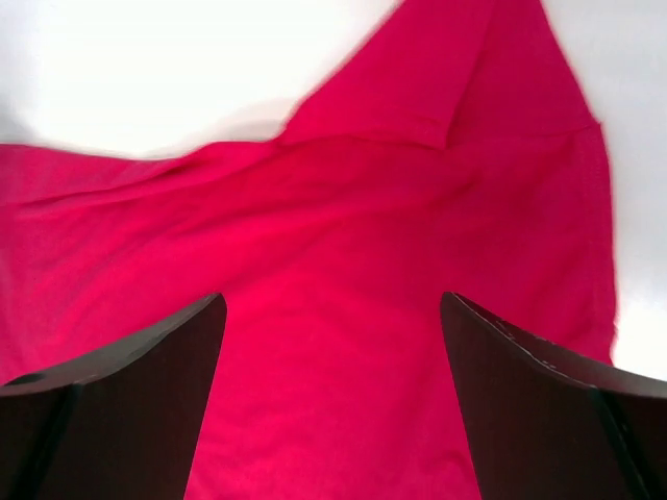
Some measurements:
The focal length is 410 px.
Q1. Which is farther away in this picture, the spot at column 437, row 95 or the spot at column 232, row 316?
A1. spot at column 232, row 316

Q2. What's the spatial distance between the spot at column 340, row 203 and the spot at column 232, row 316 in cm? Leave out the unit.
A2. 14.3

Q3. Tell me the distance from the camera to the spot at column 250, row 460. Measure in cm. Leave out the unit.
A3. 36.4

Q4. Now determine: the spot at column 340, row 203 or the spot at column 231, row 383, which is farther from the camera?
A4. spot at column 231, row 383

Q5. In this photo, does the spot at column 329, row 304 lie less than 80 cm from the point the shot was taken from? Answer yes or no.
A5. Yes.

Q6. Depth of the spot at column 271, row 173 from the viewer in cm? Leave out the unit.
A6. 33.7

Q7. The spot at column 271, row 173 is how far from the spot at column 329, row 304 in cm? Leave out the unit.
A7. 11.8

